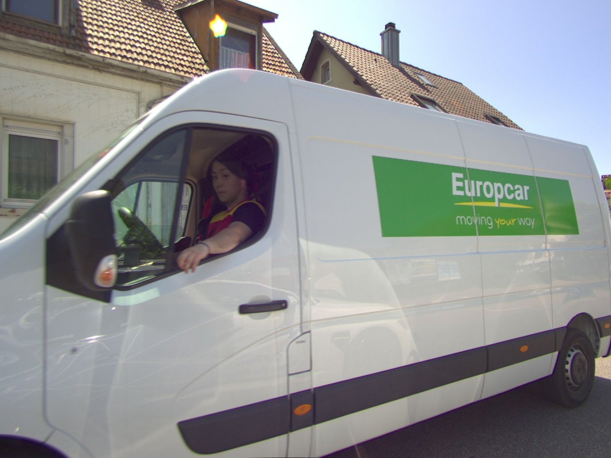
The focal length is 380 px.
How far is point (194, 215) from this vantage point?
5.12 feet

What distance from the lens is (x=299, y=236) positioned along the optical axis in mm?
2117

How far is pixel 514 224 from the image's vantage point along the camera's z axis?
310 cm

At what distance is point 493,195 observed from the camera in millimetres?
2996

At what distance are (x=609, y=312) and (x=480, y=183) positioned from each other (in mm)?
2288

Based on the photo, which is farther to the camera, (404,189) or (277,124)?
(404,189)

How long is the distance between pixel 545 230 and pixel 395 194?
176cm

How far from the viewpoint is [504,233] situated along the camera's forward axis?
2.95 meters

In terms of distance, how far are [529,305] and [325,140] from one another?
2.19 meters

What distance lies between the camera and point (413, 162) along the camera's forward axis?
2.61 meters

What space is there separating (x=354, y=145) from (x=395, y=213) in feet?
1.61

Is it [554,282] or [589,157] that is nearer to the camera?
[554,282]

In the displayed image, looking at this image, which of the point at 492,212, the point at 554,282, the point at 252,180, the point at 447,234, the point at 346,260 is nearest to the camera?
the point at 252,180

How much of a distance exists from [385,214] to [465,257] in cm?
77

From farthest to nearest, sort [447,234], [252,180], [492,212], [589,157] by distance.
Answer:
[589,157]
[492,212]
[447,234]
[252,180]

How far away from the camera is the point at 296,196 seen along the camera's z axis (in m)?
2.52

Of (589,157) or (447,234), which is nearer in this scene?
(447,234)

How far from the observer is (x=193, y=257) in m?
1.64

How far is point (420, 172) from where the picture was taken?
2617 millimetres

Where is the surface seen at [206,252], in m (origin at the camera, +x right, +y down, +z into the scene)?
(-0.40, 0.09, 1.49)

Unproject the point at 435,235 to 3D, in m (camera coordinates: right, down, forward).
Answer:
(0.88, 0.04, 2.60)

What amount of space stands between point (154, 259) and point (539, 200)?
3.25 m

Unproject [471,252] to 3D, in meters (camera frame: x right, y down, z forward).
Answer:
(1.20, 0.16, 2.75)
